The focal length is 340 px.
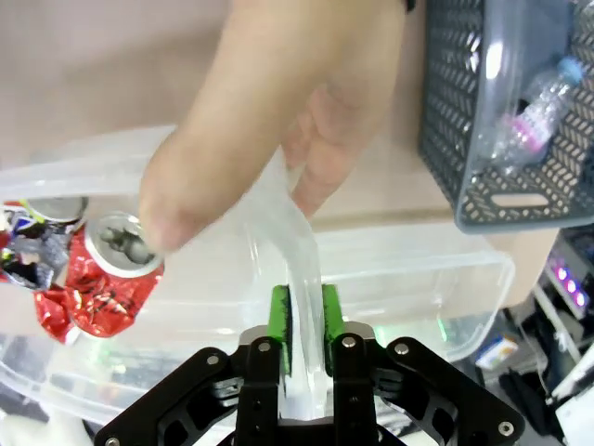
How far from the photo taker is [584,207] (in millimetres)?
289

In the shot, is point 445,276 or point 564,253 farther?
point 564,253

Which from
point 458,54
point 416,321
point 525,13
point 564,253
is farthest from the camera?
point 564,253

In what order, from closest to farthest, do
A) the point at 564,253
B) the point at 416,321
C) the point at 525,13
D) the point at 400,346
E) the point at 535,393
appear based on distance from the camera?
the point at 400,346 < the point at 525,13 < the point at 416,321 < the point at 564,253 < the point at 535,393

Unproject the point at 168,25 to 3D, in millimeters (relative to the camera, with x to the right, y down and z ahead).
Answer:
(-123, -195, 265)

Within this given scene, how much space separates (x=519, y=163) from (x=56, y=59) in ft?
1.77

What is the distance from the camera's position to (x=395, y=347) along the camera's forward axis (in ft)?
0.35

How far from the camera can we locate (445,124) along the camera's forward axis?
272mm

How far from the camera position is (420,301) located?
506mm

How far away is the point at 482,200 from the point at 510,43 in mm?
186

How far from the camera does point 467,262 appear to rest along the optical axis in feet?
1.09

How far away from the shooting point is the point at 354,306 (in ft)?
1.64

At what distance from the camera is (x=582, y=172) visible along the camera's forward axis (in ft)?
0.97

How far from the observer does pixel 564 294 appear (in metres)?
1.60

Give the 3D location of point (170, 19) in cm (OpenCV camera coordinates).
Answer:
(-12.1, -20.0, 26.1)

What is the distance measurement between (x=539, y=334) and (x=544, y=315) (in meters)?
0.22

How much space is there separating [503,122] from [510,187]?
7.3 centimetres

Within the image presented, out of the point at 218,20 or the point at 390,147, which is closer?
the point at 218,20

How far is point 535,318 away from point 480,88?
8.172ft

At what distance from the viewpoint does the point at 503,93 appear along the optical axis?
0.31 m

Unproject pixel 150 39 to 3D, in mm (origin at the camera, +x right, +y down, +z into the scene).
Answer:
(-143, -185, 270)

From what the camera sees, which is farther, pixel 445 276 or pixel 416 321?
pixel 416 321

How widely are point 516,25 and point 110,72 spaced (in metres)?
0.44
